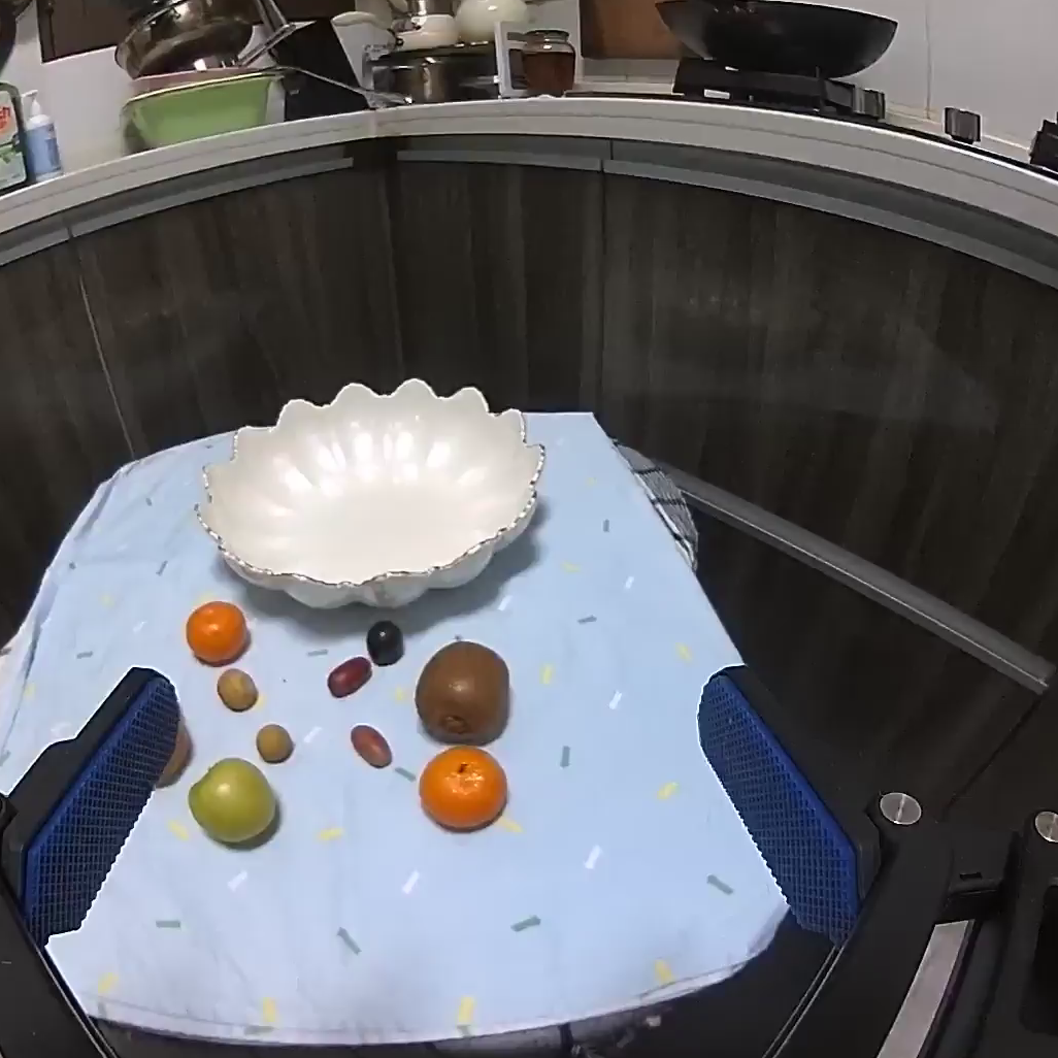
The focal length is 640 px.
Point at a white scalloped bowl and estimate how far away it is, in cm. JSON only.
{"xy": [378, 499], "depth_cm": 58.7}
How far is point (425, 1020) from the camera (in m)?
0.223
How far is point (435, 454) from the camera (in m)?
0.612
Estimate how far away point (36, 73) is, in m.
0.817
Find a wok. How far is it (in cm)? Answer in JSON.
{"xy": [746, 34], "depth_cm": 51.4}
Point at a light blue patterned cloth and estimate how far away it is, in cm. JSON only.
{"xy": [620, 886], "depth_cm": 27.6}
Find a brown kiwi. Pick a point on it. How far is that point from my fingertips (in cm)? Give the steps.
Where the fingertips would meet: pixel (444, 664), depth: about 12.9 cm
Brown kiwi: pixel (459, 690), depth: about 35.2 cm
Forward = object depth - fingertip depth = 35.2 - 12.9 = 22.3 cm
Right of the fingertips: about 1.0 cm
Down from the fingertips: about 7.8 cm
Total distance = sqrt(forward^2 + right^2 + down^2) = sqrt(22.3^2 + 1.0^2 + 7.8^2) = 23.6 cm
